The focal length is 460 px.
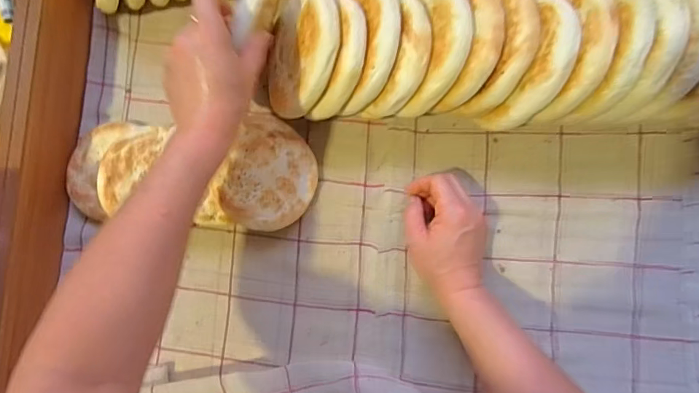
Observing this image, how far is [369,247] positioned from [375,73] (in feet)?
0.593

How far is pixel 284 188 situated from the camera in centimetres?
49.4

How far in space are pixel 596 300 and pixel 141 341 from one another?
43.9 centimetres

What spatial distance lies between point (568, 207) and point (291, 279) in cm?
29.9

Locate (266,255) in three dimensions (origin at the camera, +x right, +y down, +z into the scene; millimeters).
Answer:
(-94, 67, 511)

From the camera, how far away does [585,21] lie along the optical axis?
1.439 feet

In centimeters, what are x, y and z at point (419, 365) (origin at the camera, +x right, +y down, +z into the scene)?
(7.1, 17.8, 48.8)

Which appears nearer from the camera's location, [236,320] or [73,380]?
[73,380]

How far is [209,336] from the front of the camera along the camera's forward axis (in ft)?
1.628

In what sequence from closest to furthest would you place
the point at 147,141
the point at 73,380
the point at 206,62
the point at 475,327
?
the point at 73,380, the point at 206,62, the point at 475,327, the point at 147,141

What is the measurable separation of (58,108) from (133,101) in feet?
0.279

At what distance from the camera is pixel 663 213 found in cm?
51.2

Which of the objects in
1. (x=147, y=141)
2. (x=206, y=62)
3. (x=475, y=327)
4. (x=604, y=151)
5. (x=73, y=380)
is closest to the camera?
(x=73, y=380)

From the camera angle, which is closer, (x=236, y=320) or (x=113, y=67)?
(x=236, y=320)

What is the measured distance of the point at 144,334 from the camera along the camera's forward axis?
0.308 metres

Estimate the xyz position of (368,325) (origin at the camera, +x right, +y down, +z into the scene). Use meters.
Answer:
(0.019, 0.140, 0.498)

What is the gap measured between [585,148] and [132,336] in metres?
0.483

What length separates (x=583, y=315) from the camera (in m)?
0.499

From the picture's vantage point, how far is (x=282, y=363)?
49.2 centimetres

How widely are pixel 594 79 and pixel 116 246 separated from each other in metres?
0.413

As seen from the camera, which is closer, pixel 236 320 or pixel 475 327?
pixel 475 327

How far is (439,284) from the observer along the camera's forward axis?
17.99 inches

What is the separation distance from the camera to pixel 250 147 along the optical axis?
485mm
